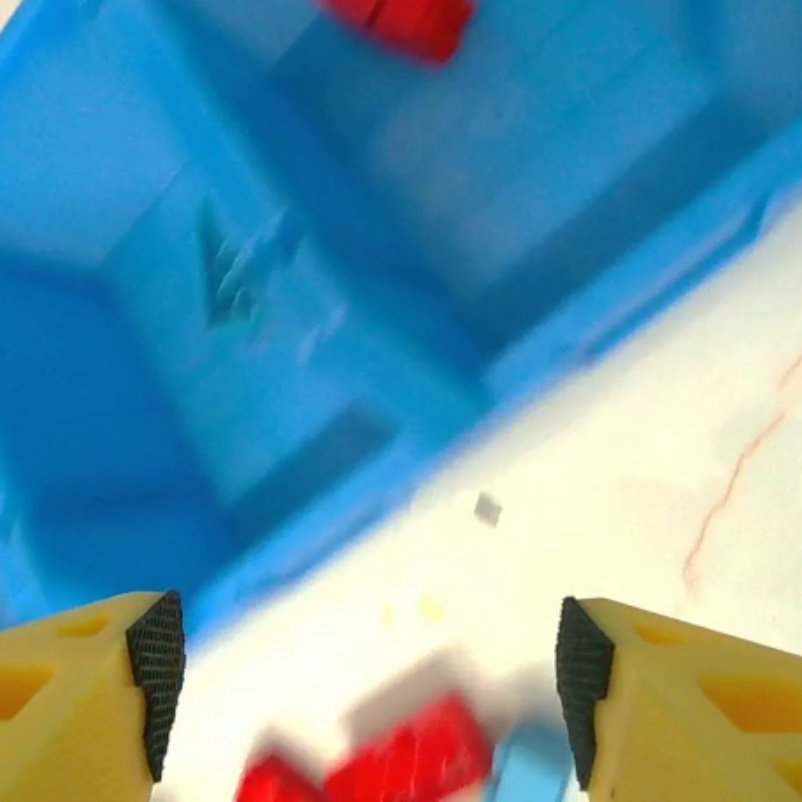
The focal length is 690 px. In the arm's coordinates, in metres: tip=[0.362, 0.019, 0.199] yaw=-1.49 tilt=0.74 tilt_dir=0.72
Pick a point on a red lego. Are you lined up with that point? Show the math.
Red lego: pixel (437, 753)
Spot straight below the gripper: (606, 518)
Offset right in the image ≈ -0.059 m
Offset up in the image ≈ -0.088 m
Image right, in the arm's axes = (cos(yaw), sin(yaw)) = (cos(-1.49), sin(-1.49)) = (0.081, -0.997)
Image up, in the arm's axes = (-sin(yaw), cos(yaw)) = (0.997, 0.081)
Move = offset right * image right + offset up * image up = -0.059 * (0.081, -0.997) + (-0.088) * (0.997, 0.081) = (-0.093, 0.052) m
New position = tip + move = (0.362, 0.019) + (-0.093, 0.052) = (0.269, 0.071) m
Distance to move = sqrt((-0.093)^2 + 0.052^2) = 0.107 m
Lined up (within 0.02 m)? 0.107 >= 0.02, so no
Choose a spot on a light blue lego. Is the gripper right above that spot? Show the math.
Light blue lego: pixel (534, 757)
Spot straight below the gripper: (606, 518)
Offset right in the image ≈ -0.020 m
Offset up in the image ≈ -0.079 m
Image right, in the arm's axes = (cos(yaw), sin(yaw)) = (cos(-1.49), sin(-1.49)) = (0.081, -0.997)
Image up, in the arm's axes = (-sin(yaw), cos(yaw)) = (0.997, 0.081)
Move = offset right * image right + offset up * image up = -0.020 * (0.081, -0.997) + (-0.079) * (0.997, 0.081) = (-0.080, 0.014) m
New position = tip + move = (0.362, 0.019) + (-0.080, 0.014) = (0.282, 0.033) m
Distance to move = sqrt((-0.080)^2 + 0.014^2) = 0.081 m
Lined up (within 0.02 m)? 0.081 >= 0.02, so no
